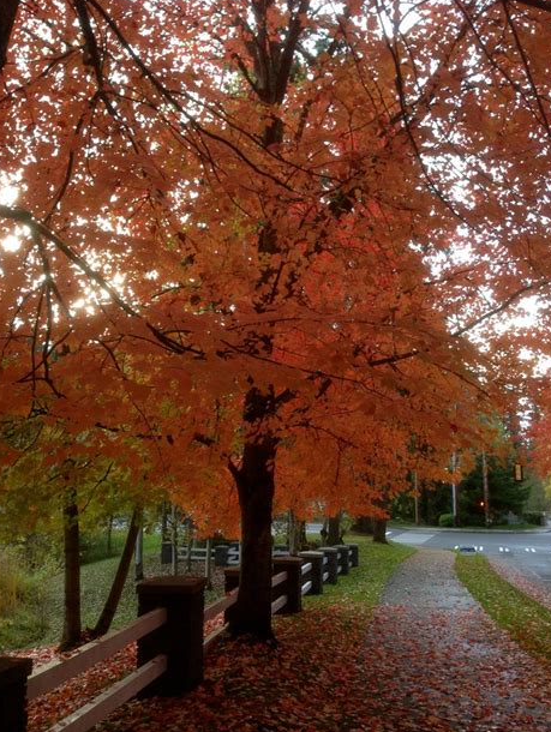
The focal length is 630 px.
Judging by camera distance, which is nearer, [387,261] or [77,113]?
[77,113]

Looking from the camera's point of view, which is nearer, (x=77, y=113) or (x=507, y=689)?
(x=77, y=113)

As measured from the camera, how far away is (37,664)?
10634mm

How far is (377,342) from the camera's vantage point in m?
6.11

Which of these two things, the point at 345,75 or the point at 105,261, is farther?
the point at 105,261

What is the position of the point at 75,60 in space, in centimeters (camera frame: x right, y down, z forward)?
(-162, -247, 510)

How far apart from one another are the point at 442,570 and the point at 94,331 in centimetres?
1973

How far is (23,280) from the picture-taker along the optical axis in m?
4.78

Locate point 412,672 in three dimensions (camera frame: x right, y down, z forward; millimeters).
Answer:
(1562, 3500, 7219)

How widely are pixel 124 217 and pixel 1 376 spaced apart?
3354 mm

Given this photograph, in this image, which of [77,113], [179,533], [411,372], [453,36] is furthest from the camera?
[179,533]

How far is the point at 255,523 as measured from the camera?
26.3 feet

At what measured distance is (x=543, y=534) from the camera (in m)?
48.5

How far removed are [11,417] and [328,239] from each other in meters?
3.29

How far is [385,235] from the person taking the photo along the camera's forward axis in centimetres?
581

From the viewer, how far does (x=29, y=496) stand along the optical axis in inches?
328

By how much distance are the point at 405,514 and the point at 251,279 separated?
180 feet

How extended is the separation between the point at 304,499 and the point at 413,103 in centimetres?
654

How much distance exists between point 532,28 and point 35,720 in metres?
8.13

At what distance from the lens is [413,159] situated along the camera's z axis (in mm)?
5521

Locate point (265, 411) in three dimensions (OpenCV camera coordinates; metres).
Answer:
(-0.11, 0.52, 7.26)

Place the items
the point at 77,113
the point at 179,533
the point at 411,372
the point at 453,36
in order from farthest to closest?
the point at 179,533 → the point at 411,372 → the point at 453,36 → the point at 77,113

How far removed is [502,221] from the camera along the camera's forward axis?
5325 millimetres
